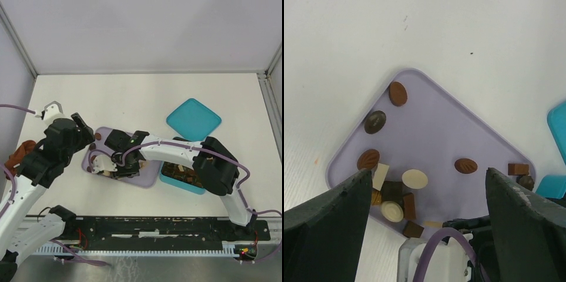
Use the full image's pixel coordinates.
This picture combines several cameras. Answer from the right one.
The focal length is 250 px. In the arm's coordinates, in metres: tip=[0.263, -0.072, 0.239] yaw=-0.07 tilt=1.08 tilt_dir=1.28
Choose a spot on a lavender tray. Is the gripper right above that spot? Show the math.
Lavender tray: pixel (437, 129)
Where the gripper would land: (369, 177)
Offset right in the image: about 0.104 m
Offset up in the image: about 0.076 m
Image right, in the arm's axes = (cos(yaw), sin(yaw)) = (cos(-0.07), sin(-0.07)) = (0.998, -0.070)
Image up, in the arm's axes = (-sin(yaw), cos(yaw)) = (0.070, 0.998)
Move = offset right * image right + offset up * image up = 0.104 * (0.998, -0.070) + 0.076 * (0.070, 0.998) = (0.109, 0.069) m
Goal = tip + move = (0.263, -0.072) + (0.109, 0.069) = (0.372, -0.003) m
Length of the move = sqrt(0.109^2 + 0.069^2) = 0.129 m
Lined up (within 0.02 m)? 0.129 >= 0.02, so no
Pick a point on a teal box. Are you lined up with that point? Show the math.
Teal box: pixel (554, 185)
Where the gripper would land: (369, 177)
Offset right in the image: about 0.311 m
Offset up in the image: about -0.014 m
Image right, in the arm's axes = (cos(yaw), sin(yaw)) = (cos(-0.07), sin(-0.07)) = (0.998, -0.070)
Image up, in the arm's axes = (-sin(yaw), cos(yaw)) = (0.070, 0.998)
Move = offset right * image right + offset up * image up = 0.311 * (0.998, -0.070) + (-0.014) * (0.070, 0.998) = (0.309, -0.036) m
Goal = tip + move = (0.263, -0.072) + (0.309, -0.036) = (0.572, -0.108) m
Length of the move = sqrt(0.309^2 + (-0.036)^2) = 0.311 m
Lined up (within 0.02 m)? 0.311 >= 0.02, so no
